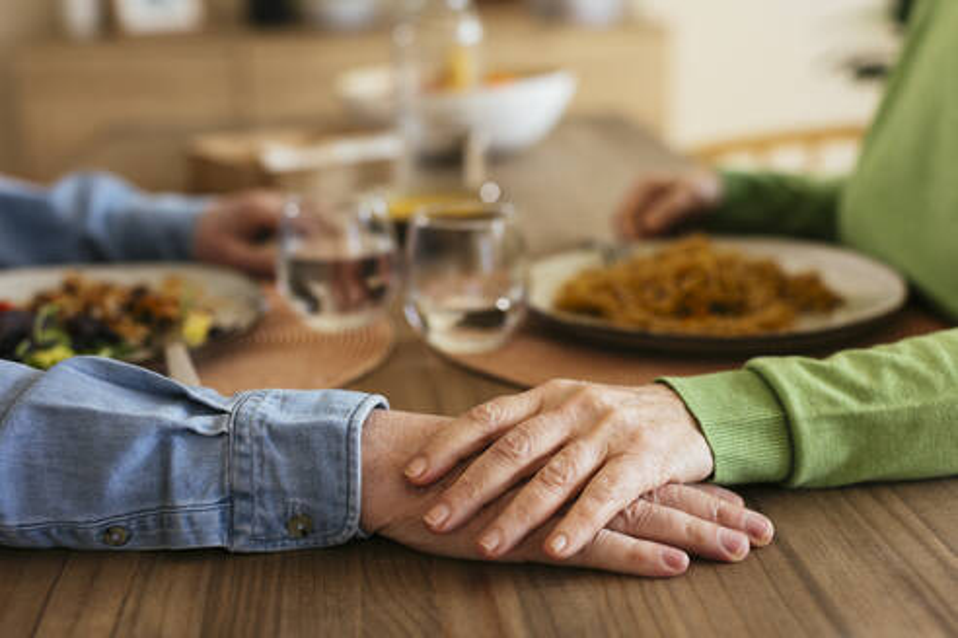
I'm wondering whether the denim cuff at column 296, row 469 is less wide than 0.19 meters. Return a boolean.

true

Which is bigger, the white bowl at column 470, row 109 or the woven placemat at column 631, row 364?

The woven placemat is the larger one.

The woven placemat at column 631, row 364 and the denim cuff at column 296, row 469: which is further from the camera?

The more distant is the woven placemat.

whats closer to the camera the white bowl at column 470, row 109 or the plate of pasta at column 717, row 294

It's the plate of pasta.

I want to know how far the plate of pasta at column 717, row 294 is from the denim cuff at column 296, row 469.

approx 0.39 meters

